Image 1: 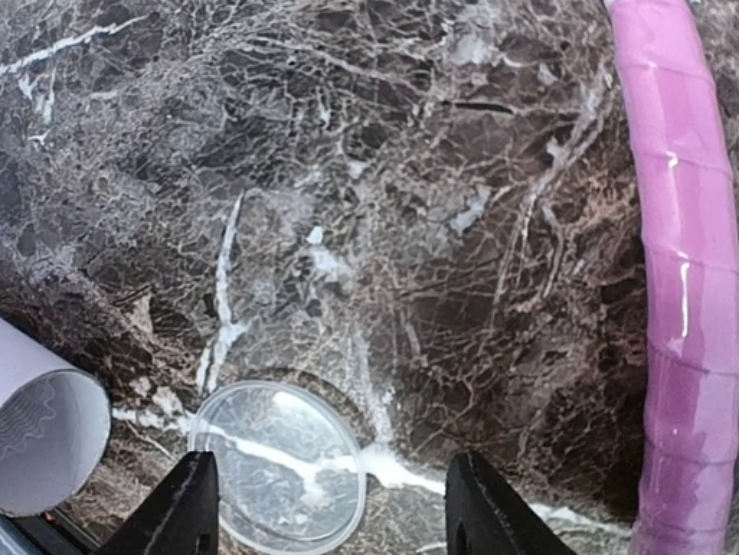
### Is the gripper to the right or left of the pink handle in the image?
left

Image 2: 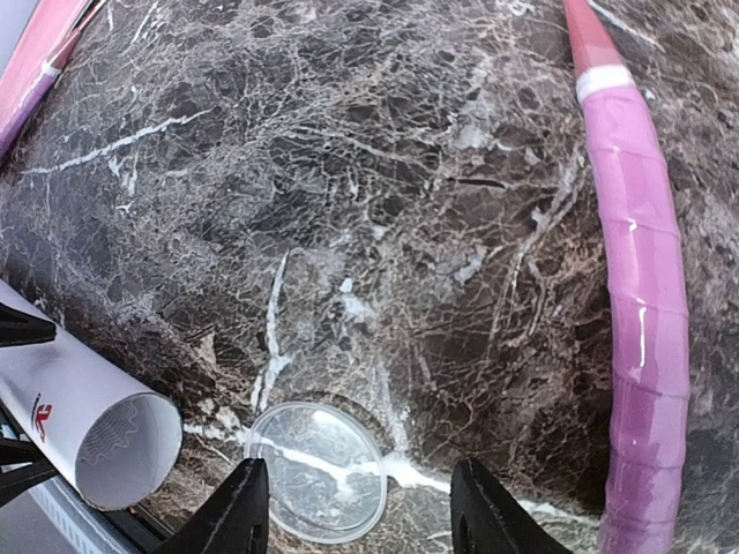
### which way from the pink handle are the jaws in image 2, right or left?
left

